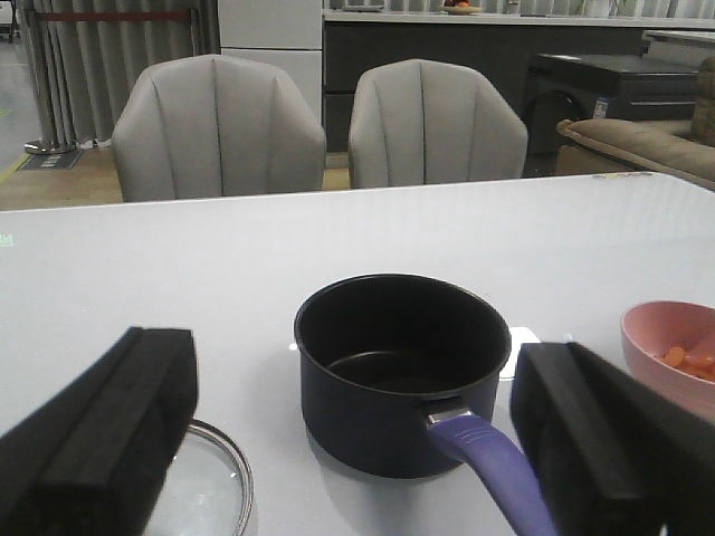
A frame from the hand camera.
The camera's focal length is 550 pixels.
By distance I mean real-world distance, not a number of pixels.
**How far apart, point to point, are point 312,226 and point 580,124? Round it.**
1.4 metres

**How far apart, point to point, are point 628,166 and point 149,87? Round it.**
1.4 metres

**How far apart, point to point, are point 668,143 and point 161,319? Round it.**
1.5 metres

